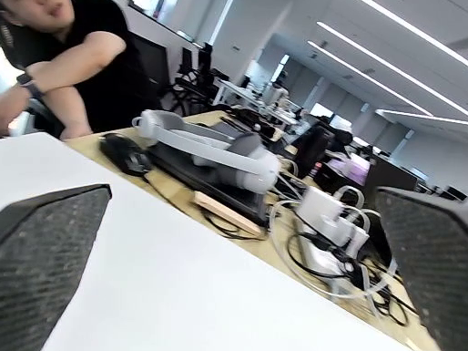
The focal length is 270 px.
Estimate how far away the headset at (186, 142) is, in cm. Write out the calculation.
Real size ≈ 30.0 cm
Edge pixels: (135, 127), (278, 170)
Size in the image = √((278 - 135)² + (170 - 127)²) = 149 px
Depth = focal length × real size / size in the image = 270 × 30.0 / 149 = 54.4 cm
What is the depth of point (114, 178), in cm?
42.6
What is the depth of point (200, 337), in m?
0.267
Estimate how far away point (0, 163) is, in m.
0.330
